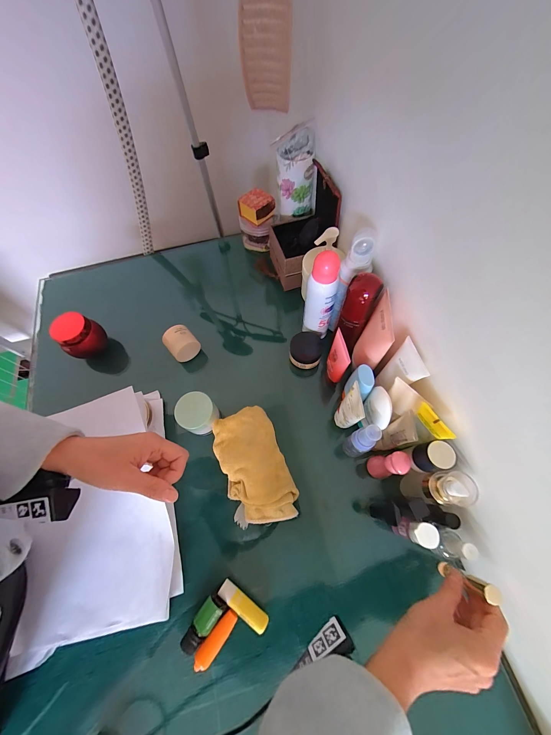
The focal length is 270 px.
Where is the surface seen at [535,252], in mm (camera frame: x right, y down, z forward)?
(572, -253, 592)

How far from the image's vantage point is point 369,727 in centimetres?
20.5

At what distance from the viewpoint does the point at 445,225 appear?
24.84 inches

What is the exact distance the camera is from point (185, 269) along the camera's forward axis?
1029 millimetres

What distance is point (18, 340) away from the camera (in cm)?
109.7

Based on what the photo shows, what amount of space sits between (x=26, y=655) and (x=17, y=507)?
23.6 centimetres

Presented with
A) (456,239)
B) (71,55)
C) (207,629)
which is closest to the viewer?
(207,629)

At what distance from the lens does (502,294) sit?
0.669 m

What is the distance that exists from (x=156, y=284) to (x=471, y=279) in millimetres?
835

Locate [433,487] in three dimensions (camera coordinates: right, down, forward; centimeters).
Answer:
(18.7, 14.2, 31.8)

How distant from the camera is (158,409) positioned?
1.497 ft

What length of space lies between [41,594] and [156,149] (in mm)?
1382

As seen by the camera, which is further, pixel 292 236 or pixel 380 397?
pixel 292 236

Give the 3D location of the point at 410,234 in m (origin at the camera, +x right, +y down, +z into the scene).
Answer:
(0.336, -0.331, 0.669)

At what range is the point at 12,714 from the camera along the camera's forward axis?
1.033ft

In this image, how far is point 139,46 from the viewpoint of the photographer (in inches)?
23.25

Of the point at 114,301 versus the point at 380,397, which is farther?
the point at 114,301

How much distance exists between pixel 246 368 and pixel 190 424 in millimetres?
855

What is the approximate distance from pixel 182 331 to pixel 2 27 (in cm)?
45.9

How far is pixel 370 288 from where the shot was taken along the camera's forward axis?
13.64 inches

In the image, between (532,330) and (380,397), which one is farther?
(532,330)

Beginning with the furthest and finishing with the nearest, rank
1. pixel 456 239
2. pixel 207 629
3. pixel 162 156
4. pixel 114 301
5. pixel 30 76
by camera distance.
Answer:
pixel 162 156
pixel 114 301
pixel 456 239
pixel 30 76
pixel 207 629

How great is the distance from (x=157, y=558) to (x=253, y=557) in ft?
1.677
